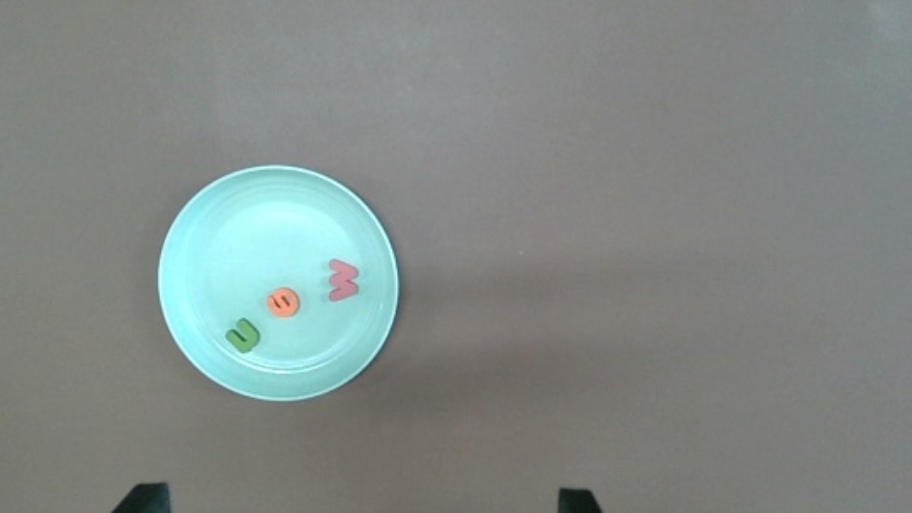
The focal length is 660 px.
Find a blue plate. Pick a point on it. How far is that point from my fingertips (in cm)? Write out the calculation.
Where the fingertips would meet: at (370, 501), depth ≈ 16.4 cm
Blue plate: at (279, 269), depth ≈ 56.2 cm
Ahead = object depth - fingertip depth = 56.2 - 16.4 = 39.8 cm
Right of the fingertips ≈ -10.4 cm
Down from the fingertips ≈ -5.4 cm
Distance = √(ahead² + right² + down²) = √(39.8² + (-10.4)² + (-5.4)²) = 41.5 cm
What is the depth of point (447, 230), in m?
0.561
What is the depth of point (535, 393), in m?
0.582
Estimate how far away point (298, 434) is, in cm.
58.8
